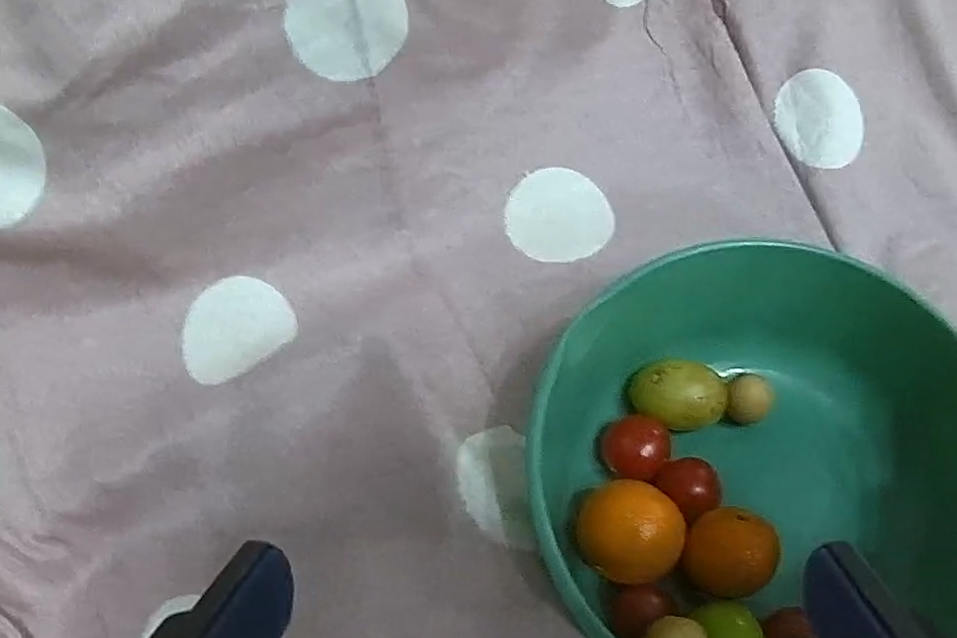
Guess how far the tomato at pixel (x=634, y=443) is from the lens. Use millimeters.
around 271mm
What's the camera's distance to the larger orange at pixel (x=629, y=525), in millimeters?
around 234mm
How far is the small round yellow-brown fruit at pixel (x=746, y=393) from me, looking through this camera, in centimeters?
around 28.8cm
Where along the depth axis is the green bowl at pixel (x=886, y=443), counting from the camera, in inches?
around 11.1in
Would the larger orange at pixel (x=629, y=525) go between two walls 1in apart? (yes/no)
no
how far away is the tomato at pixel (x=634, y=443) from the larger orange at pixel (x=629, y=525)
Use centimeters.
around 4.7cm
